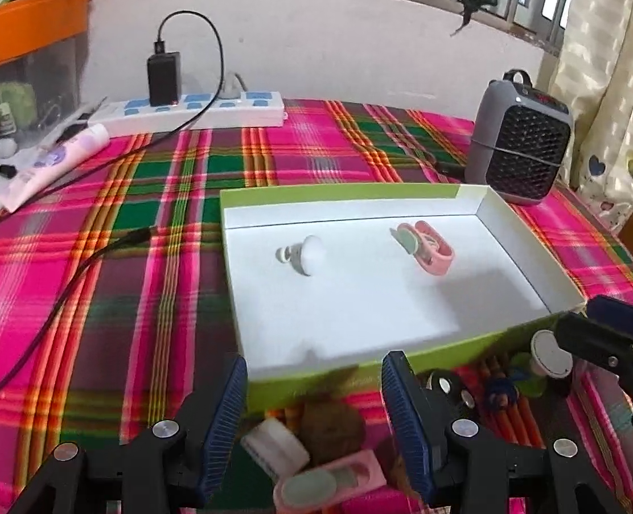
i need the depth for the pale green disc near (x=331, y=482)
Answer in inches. 4.7 inches
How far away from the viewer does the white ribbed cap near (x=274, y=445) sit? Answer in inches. 5.0 inches
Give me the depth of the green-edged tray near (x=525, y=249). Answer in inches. 10.2 inches
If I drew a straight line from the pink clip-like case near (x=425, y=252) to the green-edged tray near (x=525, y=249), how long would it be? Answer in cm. 9.7 centimeters
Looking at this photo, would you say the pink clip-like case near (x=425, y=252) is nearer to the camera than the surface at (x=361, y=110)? yes
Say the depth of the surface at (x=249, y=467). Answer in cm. 13.9 centimeters
